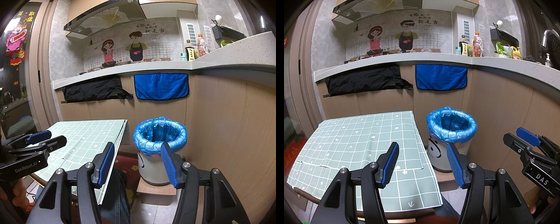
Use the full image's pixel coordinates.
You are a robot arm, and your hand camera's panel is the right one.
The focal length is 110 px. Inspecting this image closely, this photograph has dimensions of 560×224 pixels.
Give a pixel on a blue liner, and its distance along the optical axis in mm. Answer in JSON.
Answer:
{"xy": [451, 124], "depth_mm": 614}

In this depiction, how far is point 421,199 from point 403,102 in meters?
0.61

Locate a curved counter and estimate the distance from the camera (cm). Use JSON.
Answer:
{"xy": [473, 60], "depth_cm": 56.3}

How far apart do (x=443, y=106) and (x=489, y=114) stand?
12.99 inches

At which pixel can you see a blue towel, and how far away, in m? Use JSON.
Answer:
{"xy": [441, 77], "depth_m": 0.640}

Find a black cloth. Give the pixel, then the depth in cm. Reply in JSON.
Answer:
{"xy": [363, 79], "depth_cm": 60.8}

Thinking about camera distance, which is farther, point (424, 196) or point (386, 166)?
point (424, 196)

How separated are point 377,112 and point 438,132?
51.3cm

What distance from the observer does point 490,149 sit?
49.4 cm

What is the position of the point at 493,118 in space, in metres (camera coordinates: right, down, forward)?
(0.380, 0.014, 0.473)

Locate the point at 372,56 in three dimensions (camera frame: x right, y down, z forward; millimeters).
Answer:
(-591, -709, 1008)

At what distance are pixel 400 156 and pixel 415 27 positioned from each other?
125.6cm

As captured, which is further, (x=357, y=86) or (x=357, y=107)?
(x=357, y=107)

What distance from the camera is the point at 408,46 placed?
3.270 ft

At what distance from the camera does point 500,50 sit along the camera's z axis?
555 mm

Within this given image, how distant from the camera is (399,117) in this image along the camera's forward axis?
1.651 feet

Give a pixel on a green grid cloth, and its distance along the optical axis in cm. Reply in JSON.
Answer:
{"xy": [361, 137], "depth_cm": 37.1}

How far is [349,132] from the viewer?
0.39 m

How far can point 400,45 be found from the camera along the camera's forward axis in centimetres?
98.3

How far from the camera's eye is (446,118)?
1.930 feet

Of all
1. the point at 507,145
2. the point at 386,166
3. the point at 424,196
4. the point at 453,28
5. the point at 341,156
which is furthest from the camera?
the point at 453,28

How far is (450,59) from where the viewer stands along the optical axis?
1.891ft
